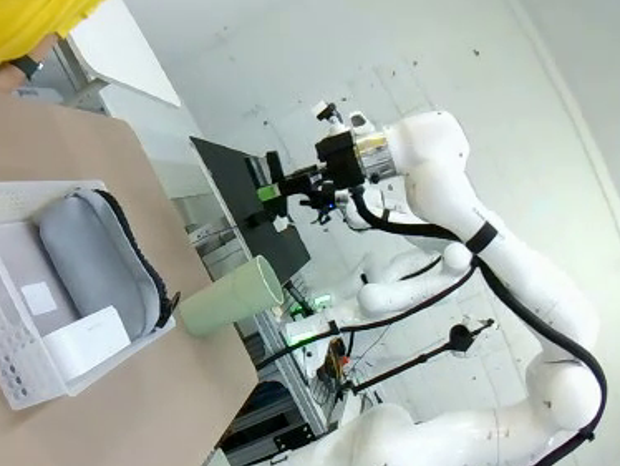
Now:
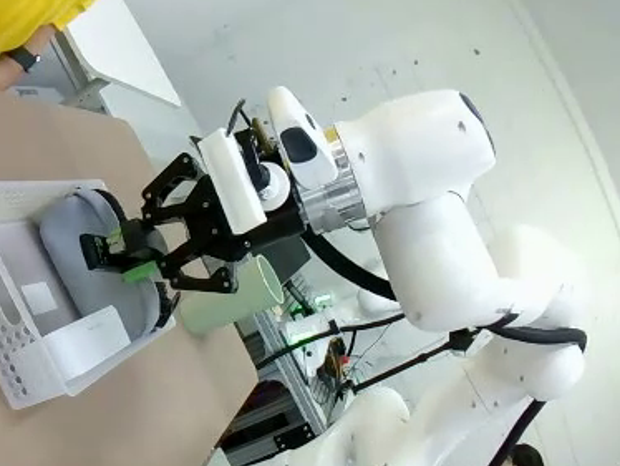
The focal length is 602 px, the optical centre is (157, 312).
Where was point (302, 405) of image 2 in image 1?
[302, 406]
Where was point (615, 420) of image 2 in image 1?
[615, 420]
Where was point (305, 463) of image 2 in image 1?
[306, 464]
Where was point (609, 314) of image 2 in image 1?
[608, 313]
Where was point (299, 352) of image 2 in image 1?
[299, 353]
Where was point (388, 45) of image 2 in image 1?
[388, 46]
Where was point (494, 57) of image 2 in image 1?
[494, 57]
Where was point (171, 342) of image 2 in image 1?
[171, 342]
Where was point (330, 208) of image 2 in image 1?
moved
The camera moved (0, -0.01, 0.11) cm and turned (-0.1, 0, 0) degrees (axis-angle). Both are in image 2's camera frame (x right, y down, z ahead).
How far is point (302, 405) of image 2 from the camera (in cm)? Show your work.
Match in image 1: (302, 406)
Lens distortion: small
Corrected for the turn = (302, 406) rotated by (0.1, 0, 0) degrees = (302, 405)
Parallax in x = 302 - 302 = 0 px, too small to triangulate
Depth ~ 206.8 cm
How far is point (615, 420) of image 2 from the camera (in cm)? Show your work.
Match in image 1: (615, 420)
Lens distortion: too large to triangulate
Depth ~ 249.0 cm
